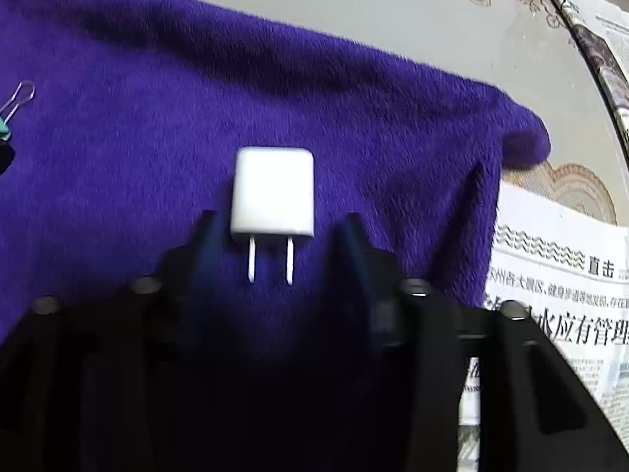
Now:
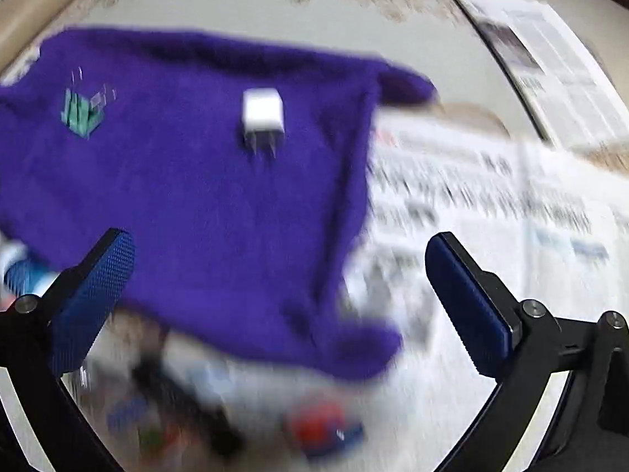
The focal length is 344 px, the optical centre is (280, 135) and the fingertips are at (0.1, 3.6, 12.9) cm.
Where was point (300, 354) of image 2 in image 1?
out of view
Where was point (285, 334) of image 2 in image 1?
out of view
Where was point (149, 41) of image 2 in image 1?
[87, 7]
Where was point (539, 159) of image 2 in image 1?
out of view
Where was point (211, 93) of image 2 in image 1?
[178, 110]
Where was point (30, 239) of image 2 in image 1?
out of view
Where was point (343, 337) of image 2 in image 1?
out of view
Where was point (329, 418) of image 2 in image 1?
out of view
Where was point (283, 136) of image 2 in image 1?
[310, 239]
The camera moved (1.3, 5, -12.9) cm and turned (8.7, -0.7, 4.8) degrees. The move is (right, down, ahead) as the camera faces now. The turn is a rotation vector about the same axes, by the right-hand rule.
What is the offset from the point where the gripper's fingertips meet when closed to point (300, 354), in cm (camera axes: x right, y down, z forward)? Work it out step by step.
In image 1: out of view, so can't triangulate
Estimated depth ≈ 13.4 cm
Right of the camera ≈ 0.9 cm
Down from the camera ≈ 10.1 cm
Offset = (right, down, depth) - fingertips = (0.9, 10.1, 13.4) - (0.1, 3.6, 12.9) = (0.8, 6.5, 0.5) cm
Would the fingertips close on that exact spot? no
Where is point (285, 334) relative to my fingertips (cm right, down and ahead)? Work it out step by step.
In image 1: out of view, so can't triangulate
Estimated depth ≈ 14.5 cm
Right of the camera ≈ 0.2 cm
Down from the camera ≈ 9.5 cm
Offset = (right, down, depth) - fingertips = (0.2, 9.5, 14.5) - (0.1, 3.6, 12.9) = (0.1, 5.9, 1.6) cm
Would the fingertips close on that exact spot? no
